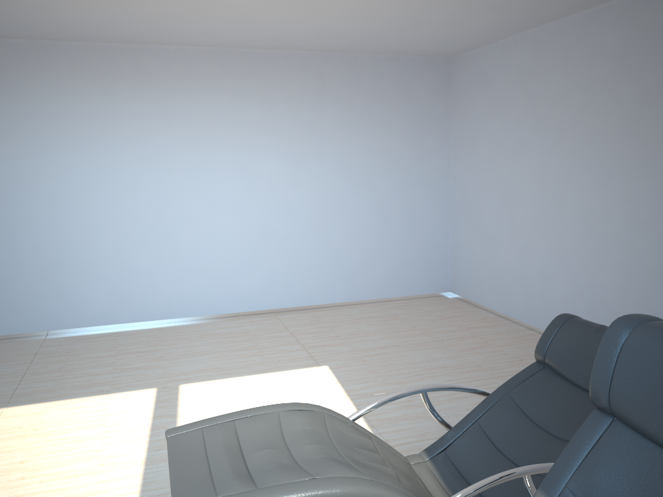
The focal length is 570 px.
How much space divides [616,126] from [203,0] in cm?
338

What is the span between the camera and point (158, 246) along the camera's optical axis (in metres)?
6.17

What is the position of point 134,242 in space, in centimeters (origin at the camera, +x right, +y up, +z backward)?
(-209, 6, -609)

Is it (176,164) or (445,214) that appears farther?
(445,214)

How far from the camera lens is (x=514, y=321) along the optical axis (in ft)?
19.9

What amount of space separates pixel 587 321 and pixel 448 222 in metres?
4.57

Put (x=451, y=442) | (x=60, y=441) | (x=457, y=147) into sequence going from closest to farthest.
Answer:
1. (x=451, y=442)
2. (x=60, y=441)
3. (x=457, y=147)

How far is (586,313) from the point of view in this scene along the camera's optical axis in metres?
5.06

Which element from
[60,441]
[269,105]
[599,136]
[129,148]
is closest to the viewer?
[60,441]

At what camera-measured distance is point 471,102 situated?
6591mm

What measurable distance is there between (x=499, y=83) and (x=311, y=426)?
4.89 metres

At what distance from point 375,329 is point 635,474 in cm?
444

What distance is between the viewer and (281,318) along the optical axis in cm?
639

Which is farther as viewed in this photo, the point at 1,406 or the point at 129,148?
the point at 129,148

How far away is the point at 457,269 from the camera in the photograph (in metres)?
7.13

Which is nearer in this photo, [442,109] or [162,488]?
[162,488]

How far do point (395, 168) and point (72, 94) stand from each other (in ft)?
11.8

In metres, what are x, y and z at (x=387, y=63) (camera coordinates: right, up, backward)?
(0.65, 2.15, -6.68)

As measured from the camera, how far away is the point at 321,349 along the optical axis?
209 inches

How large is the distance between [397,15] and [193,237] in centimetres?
311

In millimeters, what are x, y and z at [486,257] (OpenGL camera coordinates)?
(1756, -106, -6500)

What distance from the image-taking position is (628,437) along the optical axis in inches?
61.5

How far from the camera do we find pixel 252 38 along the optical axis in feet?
18.6
